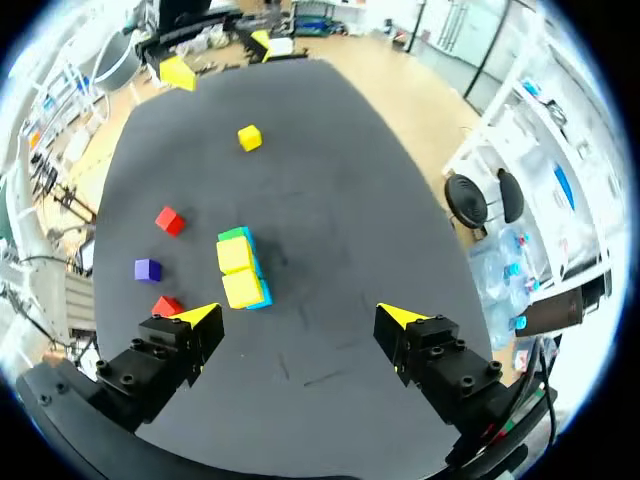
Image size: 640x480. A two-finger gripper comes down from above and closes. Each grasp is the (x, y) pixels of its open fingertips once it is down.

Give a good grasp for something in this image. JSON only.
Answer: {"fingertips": [[164, 237], [181, 212]]}

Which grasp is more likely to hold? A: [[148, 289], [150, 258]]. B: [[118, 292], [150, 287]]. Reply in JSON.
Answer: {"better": "A", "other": "finger_hits_object"}

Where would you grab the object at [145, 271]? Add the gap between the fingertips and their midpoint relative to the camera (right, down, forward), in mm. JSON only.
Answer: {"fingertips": [[147, 251], [155, 296]], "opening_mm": 74, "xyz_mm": [-235, 62, 253]}

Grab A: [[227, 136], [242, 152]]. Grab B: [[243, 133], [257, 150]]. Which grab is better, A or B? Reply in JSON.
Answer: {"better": "B", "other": "slips"}

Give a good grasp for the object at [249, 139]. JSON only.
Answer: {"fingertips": [[236, 147], [262, 135]]}

